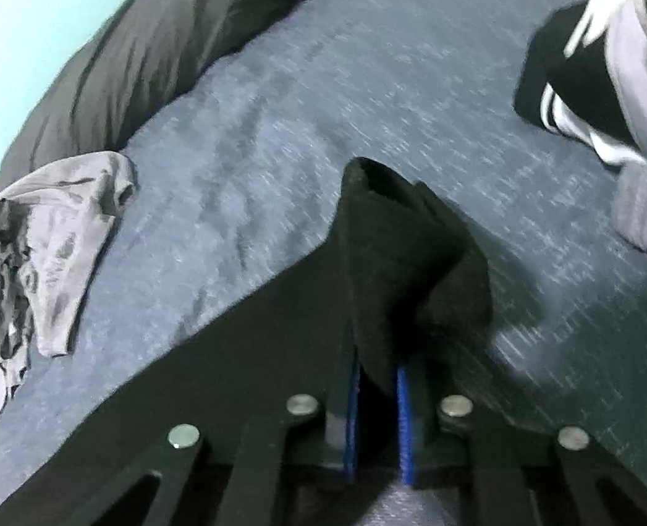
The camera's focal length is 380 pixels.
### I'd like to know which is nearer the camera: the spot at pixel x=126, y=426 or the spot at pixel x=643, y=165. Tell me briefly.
The spot at pixel x=643, y=165 is closest.

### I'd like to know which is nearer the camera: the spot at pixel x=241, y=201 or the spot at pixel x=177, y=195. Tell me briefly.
The spot at pixel x=241, y=201 is closest.

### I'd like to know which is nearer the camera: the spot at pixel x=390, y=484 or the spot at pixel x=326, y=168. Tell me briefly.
The spot at pixel x=390, y=484 is closest.

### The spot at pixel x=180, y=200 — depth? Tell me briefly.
Roughly 14.5 inches.

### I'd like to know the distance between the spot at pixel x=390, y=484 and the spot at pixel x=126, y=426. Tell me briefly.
roughly 4.9 inches

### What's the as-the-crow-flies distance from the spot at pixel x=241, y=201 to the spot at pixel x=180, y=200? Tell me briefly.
About 3.9 inches, straight-line.

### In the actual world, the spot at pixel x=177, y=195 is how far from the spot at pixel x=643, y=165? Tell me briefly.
roughly 15.4 inches

